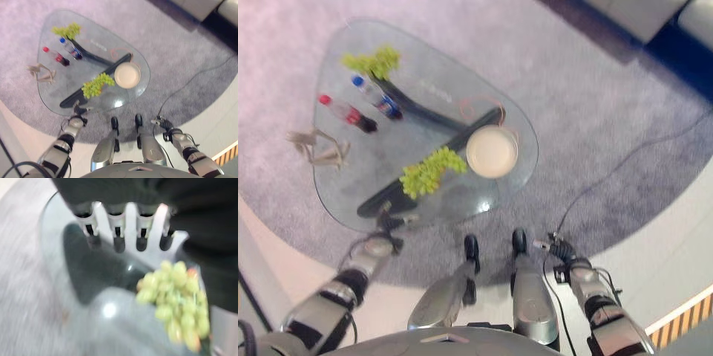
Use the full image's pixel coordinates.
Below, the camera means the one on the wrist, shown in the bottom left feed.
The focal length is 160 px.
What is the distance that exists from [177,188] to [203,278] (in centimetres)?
3.9

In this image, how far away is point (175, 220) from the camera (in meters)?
0.062

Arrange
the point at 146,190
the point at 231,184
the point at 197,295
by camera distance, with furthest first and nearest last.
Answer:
the point at 197,295 > the point at 146,190 > the point at 231,184

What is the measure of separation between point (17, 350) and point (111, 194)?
25.0 cm

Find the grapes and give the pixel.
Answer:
(178, 302)

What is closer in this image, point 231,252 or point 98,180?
point 231,252

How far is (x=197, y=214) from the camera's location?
5.3 centimetres

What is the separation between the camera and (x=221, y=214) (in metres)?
0.046

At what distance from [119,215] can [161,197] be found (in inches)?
2.44

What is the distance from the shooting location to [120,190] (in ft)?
0.258

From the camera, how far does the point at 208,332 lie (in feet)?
0.636

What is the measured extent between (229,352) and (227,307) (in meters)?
0.034

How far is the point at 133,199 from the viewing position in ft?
0.275

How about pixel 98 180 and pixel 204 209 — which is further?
pixel 98 180

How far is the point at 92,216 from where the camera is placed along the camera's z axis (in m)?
0.131

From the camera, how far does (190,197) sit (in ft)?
0.169

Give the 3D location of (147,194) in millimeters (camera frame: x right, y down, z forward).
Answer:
(13, -32, 75)

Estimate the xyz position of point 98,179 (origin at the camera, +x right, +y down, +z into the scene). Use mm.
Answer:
(-9, -38, 75)
